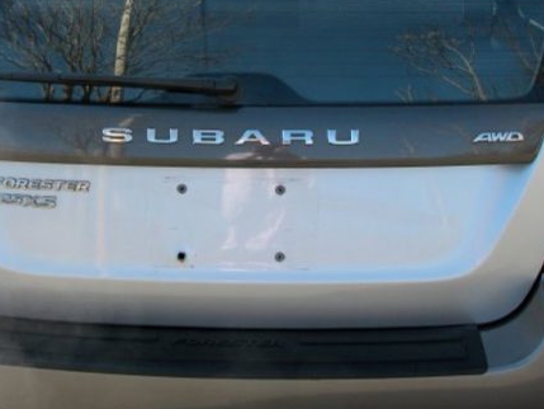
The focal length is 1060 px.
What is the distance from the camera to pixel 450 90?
250 centimetres

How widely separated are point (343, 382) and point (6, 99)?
101 centimetres

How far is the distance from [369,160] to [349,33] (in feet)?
1.15

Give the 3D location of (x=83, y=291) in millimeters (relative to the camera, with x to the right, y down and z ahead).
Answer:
(-446, 205, 2498)

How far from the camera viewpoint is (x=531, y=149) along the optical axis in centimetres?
246

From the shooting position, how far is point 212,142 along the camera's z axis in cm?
240

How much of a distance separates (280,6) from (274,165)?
17.4 inches

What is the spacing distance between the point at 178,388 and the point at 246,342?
0.20 meters

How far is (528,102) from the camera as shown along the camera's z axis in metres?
2.49

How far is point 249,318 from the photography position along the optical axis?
2.52 m

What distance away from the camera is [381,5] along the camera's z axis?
2658 mm

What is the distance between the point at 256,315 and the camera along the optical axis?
2.52 metres

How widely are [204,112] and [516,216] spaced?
76 centimetres

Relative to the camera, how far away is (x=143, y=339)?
249 centimetres

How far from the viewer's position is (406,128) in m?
2.42

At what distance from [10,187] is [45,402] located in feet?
1.64

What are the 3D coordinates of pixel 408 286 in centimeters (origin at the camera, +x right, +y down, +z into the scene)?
(32, 19, 250)

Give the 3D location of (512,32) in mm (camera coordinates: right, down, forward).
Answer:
(589, -421, 2607)
